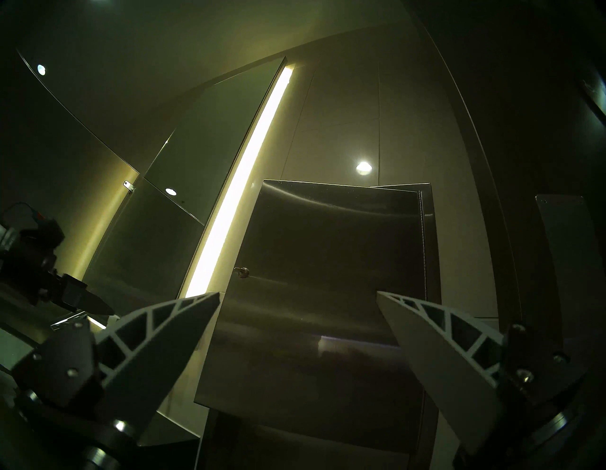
1. Camera distance of pixel column 342, row 18?
A. 183.5 centimetres
B. 113.4 centimetres
B
2. How far apart, point to point, are pixel column 259, row 165 and pixel column 423, row 140?
A. 77.6 centimetres
B. 52.5 centimetres
C. 35.6 centimetres
D. 24.1 centimetres
B
3. Report the depth difference of pixel column 433, row 187 with respect to pixel column 290, row 385.
A. 5.6 centimetres
B. 18.6 centimetres
C. 10.2 centimetres
D. 34.0 centimetres
C
4. what is distance of pixel column 385, row 407 to the camera
A. 54.1 centimetres
B. 85.0 centimetres
C. 34.5 centimetres
C
5. pixel column 259, row 165 or pixel column 345, row 342 nearer to camera
A. pixel column 345, row 342
B. pixel column 259, row 165
A
6. Find the distance between pixel column 423, row 140 and the camera.
A. 28.8 centimetres
B. 59.9 centimetres
B
